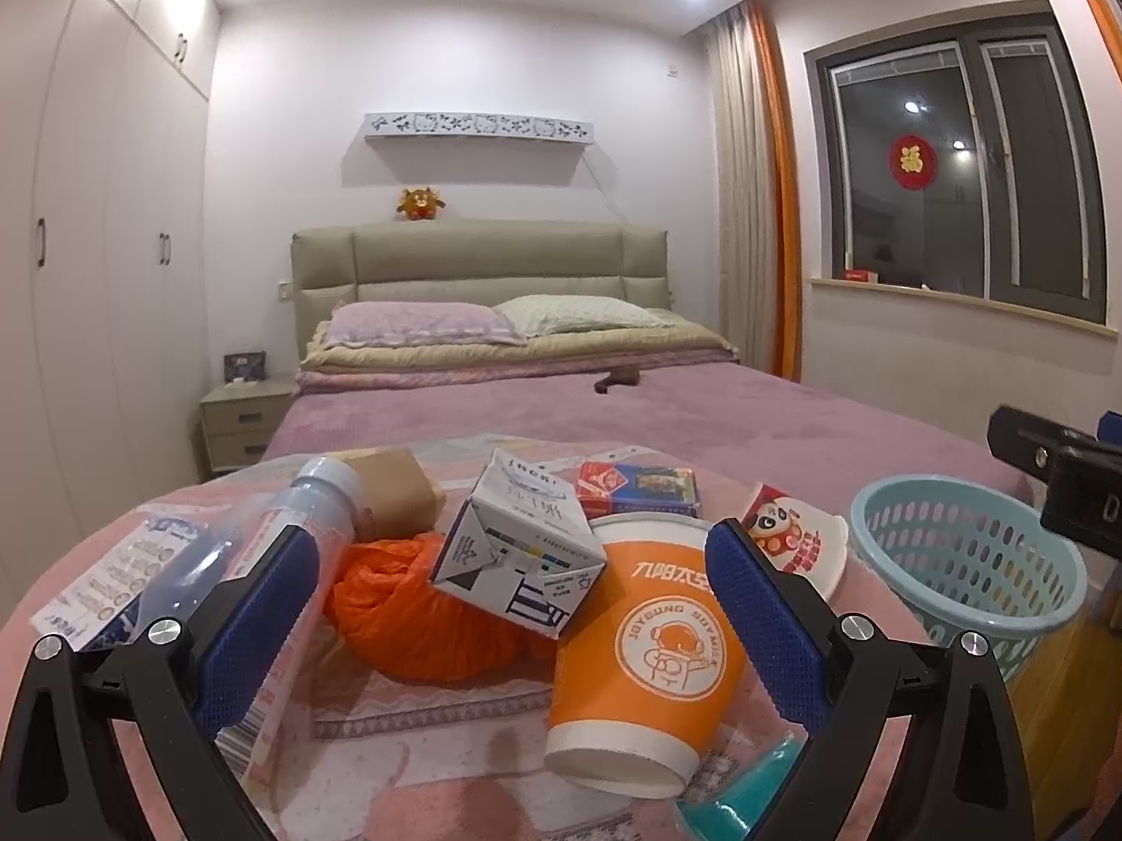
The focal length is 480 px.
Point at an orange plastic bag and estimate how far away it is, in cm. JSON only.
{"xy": [397, 623], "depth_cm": 18.0}
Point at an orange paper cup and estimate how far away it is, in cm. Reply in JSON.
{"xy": [650, 655], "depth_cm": 14.3}
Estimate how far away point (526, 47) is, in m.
2.13
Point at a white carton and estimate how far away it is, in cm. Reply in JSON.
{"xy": [519, 555], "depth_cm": 16.4}
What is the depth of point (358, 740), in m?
0.16
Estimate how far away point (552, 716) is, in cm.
13.9
